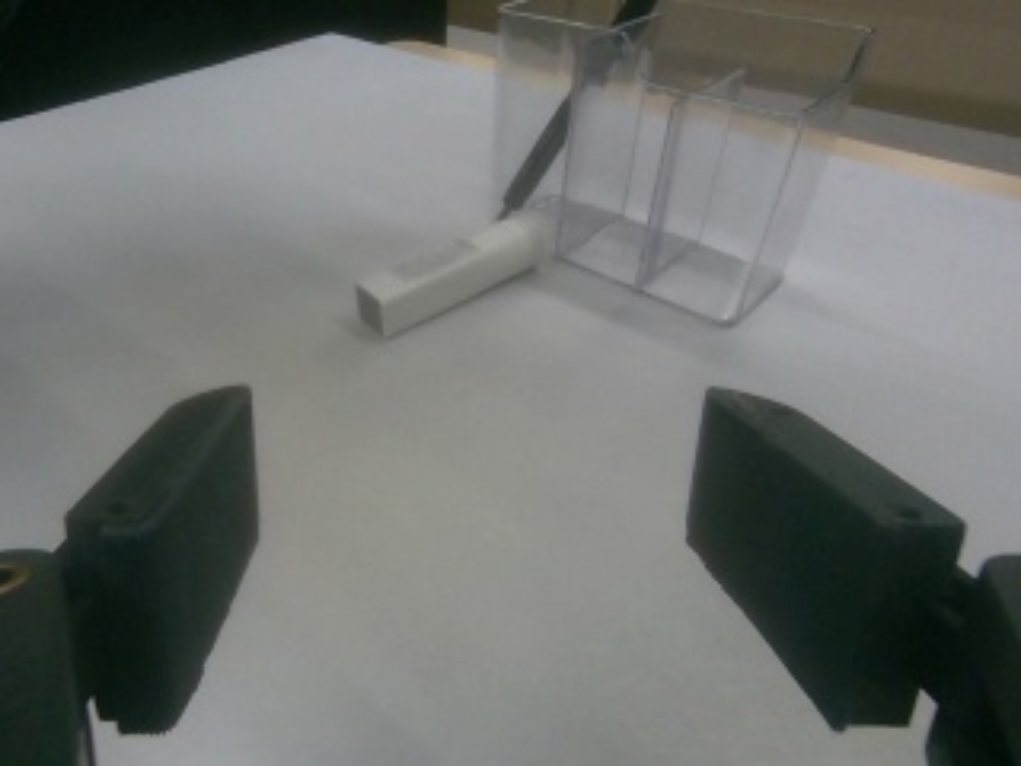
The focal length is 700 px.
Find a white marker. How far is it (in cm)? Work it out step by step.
Pixel: (409, 295)
Edge pixels: (447, 249), (468, 295)
Size in pixels = √((468 − 447)² + (295 − 249)²) = 51 px
Actual size ≈ 2.1 cm
Depth = focal length × actual size / size in pixels = 700 × 2.1 / 51 = 28.8 cm
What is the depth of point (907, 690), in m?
0.07
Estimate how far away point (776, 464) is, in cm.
8.4
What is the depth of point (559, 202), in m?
0.30
